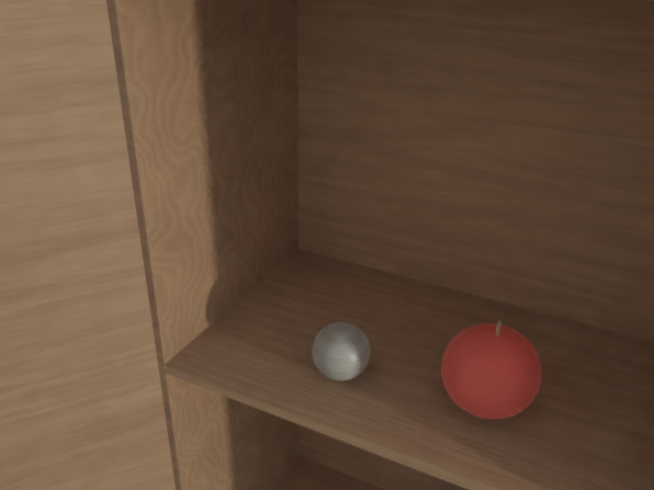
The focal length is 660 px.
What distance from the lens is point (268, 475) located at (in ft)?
2.40

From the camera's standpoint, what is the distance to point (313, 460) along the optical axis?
797 mm

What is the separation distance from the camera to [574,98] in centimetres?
49.0

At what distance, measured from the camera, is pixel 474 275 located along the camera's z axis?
1.931 feet

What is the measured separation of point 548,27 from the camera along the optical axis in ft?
1.57

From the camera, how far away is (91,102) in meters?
0.40

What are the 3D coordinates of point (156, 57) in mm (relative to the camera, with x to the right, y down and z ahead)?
(-108, -118, 417)

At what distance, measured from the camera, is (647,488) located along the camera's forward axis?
0.40 m

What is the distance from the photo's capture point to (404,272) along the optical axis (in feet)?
2.04

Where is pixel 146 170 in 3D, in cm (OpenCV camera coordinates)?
(-11.9, -4.9, 43.2)

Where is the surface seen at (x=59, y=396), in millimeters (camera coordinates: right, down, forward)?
(-195, 111, 474)

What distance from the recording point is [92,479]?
52.1 cm
